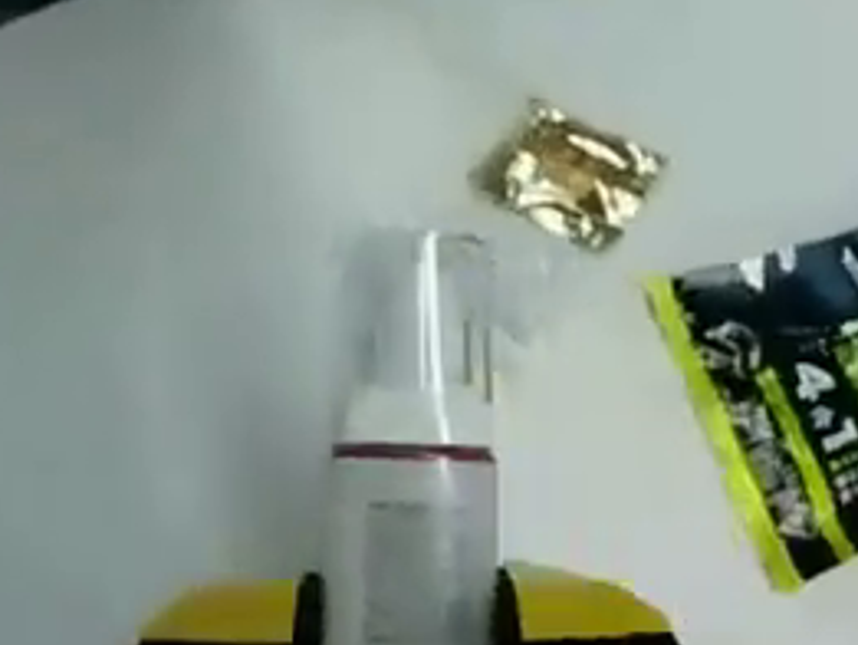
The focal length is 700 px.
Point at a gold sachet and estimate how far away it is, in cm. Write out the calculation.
Pixel: (567, 172)
Edges: (500, 142), (639, 211)
Size in the image = sqrt((639 - 500)**2 + (211 - 142)**2) = 155 px
True size ~ 6.6 cm
Depth = focal length * true size / size in the image = 700 * 6.6 / 155 = 29.8 cm
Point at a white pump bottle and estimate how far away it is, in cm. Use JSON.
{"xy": [405, 610], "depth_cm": 10.0}
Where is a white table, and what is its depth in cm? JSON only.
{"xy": [129, 330], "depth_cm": 24.7}
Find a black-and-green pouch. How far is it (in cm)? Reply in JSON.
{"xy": [853, 389], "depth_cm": 21.0}
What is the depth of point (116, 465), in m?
0.214
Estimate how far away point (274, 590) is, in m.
0.096
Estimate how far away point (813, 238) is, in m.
0.253
